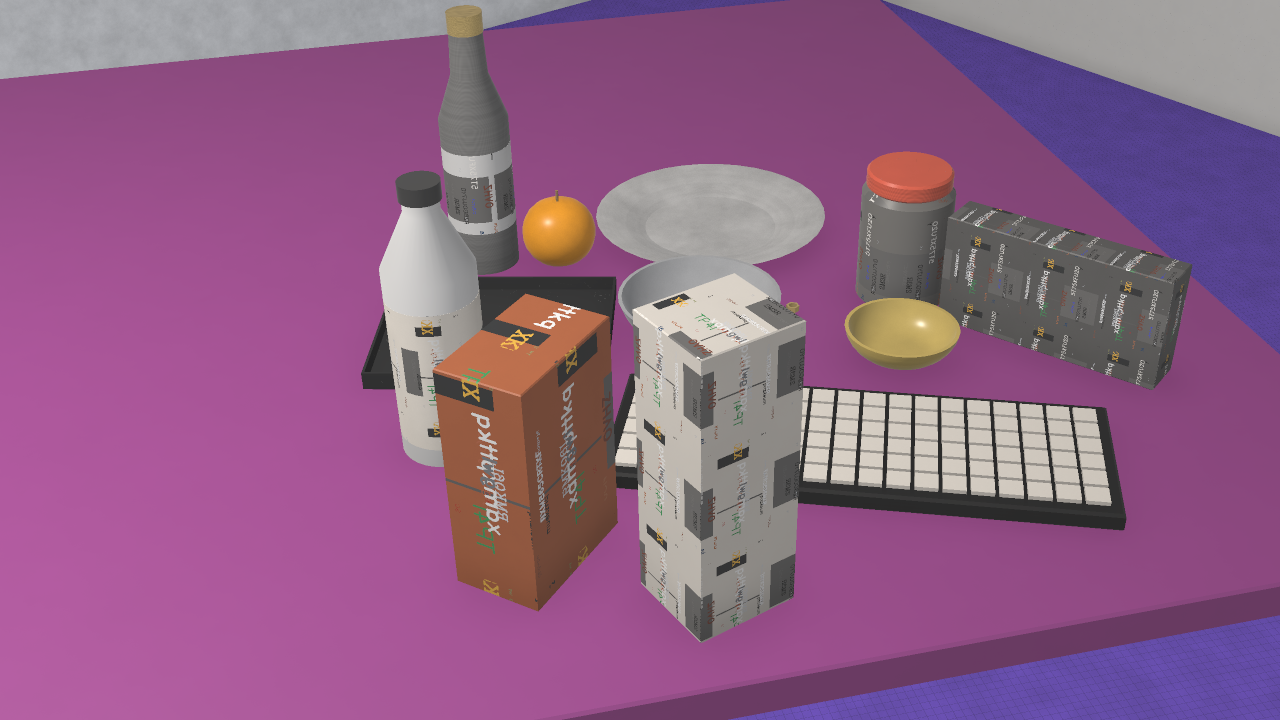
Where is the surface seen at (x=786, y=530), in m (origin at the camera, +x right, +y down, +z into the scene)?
(0.090, 0.104, 0.884)

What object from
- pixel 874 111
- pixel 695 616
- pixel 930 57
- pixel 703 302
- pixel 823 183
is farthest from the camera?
pixel 930 57

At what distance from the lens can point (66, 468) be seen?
1.055m

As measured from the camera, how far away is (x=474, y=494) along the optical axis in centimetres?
88.9

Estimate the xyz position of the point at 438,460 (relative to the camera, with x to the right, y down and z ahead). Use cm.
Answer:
(-14.6, 7.3, 104.3)

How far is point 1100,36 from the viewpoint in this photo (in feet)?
12.978

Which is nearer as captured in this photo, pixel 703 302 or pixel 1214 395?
pixel 703 302

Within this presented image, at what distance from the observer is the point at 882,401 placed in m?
1.074

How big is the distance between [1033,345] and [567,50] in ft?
2.632

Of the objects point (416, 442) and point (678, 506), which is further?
point (416, 442)

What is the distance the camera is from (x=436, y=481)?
1032 mm

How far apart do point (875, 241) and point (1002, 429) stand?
214 millimetres

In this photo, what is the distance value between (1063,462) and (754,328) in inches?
12.65

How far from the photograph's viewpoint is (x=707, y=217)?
4.460 feet

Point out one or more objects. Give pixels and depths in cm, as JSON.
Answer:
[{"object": "bowl", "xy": [902, 332], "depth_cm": 117.7}]

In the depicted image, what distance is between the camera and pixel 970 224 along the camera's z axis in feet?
3.750

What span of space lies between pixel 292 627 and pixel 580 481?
20.3 centimetres

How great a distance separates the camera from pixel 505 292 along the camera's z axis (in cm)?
125.1
